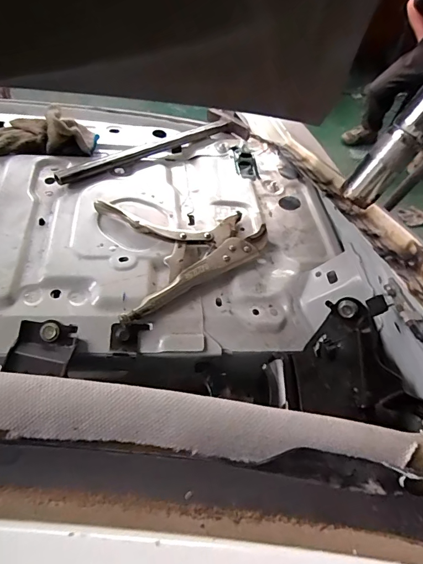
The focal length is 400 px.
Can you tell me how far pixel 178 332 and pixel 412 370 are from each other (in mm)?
221

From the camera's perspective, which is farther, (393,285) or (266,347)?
(266,347)

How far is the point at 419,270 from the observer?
12.04 inches

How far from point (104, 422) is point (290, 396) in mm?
277

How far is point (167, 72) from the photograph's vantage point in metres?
0.449

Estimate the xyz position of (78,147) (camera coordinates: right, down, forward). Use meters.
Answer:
(-0.196, -0.200, 0.566)

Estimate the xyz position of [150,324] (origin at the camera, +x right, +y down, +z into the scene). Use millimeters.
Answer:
(-66, 45, 435)

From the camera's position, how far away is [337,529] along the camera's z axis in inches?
5.22

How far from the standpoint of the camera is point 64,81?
17.16 inches

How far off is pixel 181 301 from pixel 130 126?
13.74 inches

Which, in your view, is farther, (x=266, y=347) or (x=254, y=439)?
(x=266, y=347)

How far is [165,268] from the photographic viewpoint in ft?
1.573

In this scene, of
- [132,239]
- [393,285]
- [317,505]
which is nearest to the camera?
[317,505]

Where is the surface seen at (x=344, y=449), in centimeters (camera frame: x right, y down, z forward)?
(4.8, 6.1, 15.7)

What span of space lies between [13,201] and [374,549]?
51.5 centimetres

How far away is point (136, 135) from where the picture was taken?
62.7 centimetres

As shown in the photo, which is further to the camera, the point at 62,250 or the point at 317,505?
the point at 62,250

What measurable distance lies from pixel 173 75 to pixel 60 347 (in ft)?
1.095

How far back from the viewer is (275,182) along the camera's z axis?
58.8 centimetres

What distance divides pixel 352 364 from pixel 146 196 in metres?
0.323

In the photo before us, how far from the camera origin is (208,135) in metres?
0.633

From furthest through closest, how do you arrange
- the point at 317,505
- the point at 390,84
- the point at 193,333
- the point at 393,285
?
the point at 390,84 > the point at 193,333 > the point at 393,285 > the point at 317,505

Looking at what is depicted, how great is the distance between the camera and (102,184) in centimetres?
53.4
